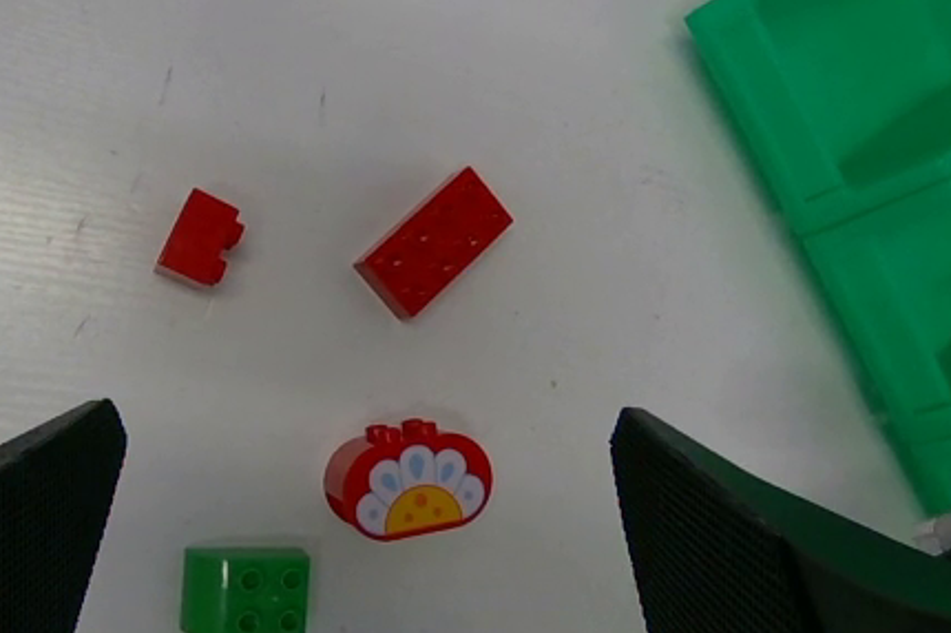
**Question:** How long do you think the red lego at column 461, row 220 is (meters)? Round it.
**Answer:** Somewhere around 0.07 metres.

**Question:** 0.064 metres wide hole, the red lego at column 461, row 220 pass or not
Write 1 for yes and 0 for no.
**Answer:** 1

